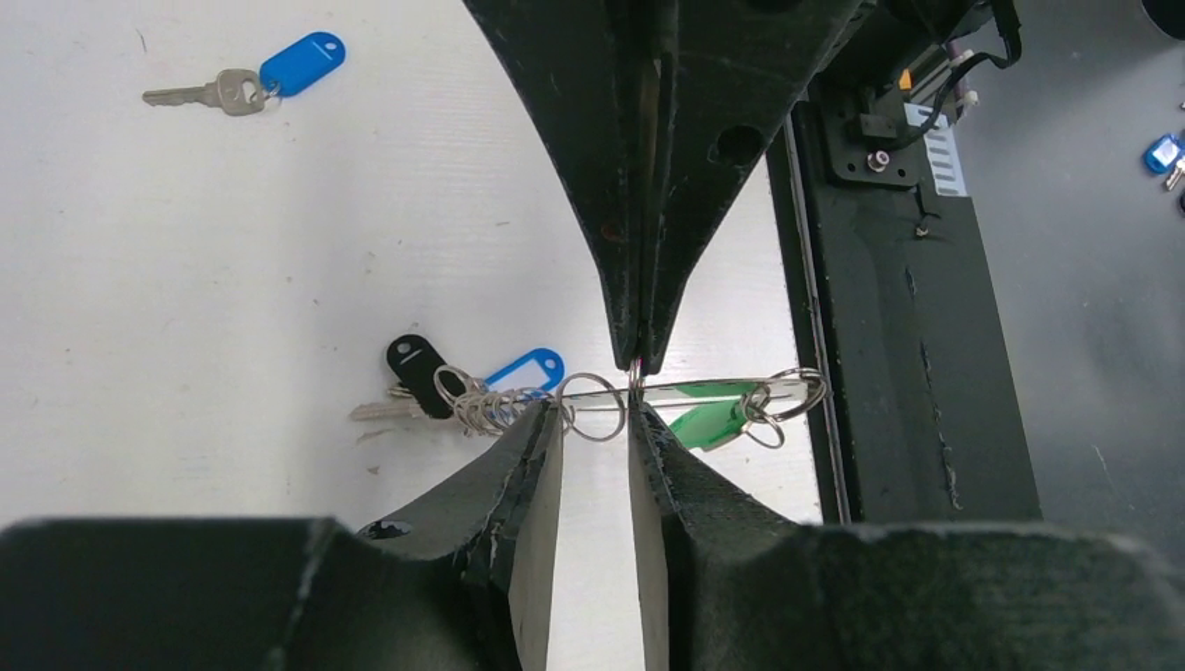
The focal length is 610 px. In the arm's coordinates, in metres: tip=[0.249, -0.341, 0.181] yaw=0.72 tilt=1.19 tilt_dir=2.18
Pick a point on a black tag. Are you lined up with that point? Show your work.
Black tag: pixel (412, 357)
Where the gripper would land if lowered straight down: (516, 471)
Error right in the image ≈ -0.053 m
Error up in the image ≈ 0.053 m
Image right, in the arm's axes = (cos(yaw), sin(yaw)) = (cos(0.72), sin(0.72)) = (0.752, 0.659)
Image up, in the arm's axes = (-sin(yaw), cos(yaw)) = (-0.659, 0.752)
Move = error right × image right + error up × image up = -0.053 × (0.752, 0.659) + 0.053 × (-0.659, 0.752) = (-0.075, 0.005) m
Target = tip + move = (0.249, -0.341) + (-0.075, 0.005) = (0.174, -0.336) m
Distance to move = √((-0.075)² + 0.005²) = 0.075 m
Lined up (within 0.02 m)? 0.075 ≥ 0.02, so no
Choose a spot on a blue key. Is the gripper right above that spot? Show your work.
Blue key: pixel (310, 59)
Where the gripper would land if lowered straight down: (516, 471)
Error right in the image ≈ -0.120 m
Error up in the image ≈ 0.210 m
Image right, in the arm's axes = (cos(yaw), sin(yaw)) = (cos(0.72), sin(0.72)) = (0.752, 0.659)
Image up, in the arm's axes = (-sin(yaw), cos(yaw)) = (-0.659, 0.752)
Move = error right × image right + error up × image up = -0.120 × (0.752, 0.659) + 0.210 × (-0.659, 0.752) = (-0.229, 0.079) m
Target = tip + move = (0.249, -0.341) + (-0.229, 0.079) = (0.020, -0.262) m
Distance to move = √((-0.229)² + 0.079²) = 0.242 m
Lined up (within 0.02 m)? 0.242 ≥ 0.02, so no
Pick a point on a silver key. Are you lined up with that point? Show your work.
Silver key: pixel (232, 94)
Where the gripper would land if lowered straight down: (516, 471)
Error right in the image ≈ -0.155 m
Error up in the image ≈ 0.184 m
Image right, in the arm's axes = (cos(yaw), sin(yaw)) = (cos(0.72), sin(0.72)) = (0.752, 0.659)
Image up, in the arm's axes = (-sin(yaw), cos(yaw)) = (-0.659, 0.752)
Move = error right × image right + error up × image up = -0.155 × (0.752, 0.659) + 0.184 × (-0.659, 0.752) = (-0.238, 0.036) m
Target = tip + move = (0.249, -0.341) + (-0.238, 0.036) = (0.011, -0.305) m
Distance to move = √((-0.238)² + 0.036²) = 0.241 m
Lined up (within 0.02 m)? 0.241 ≥ 0.02, so no
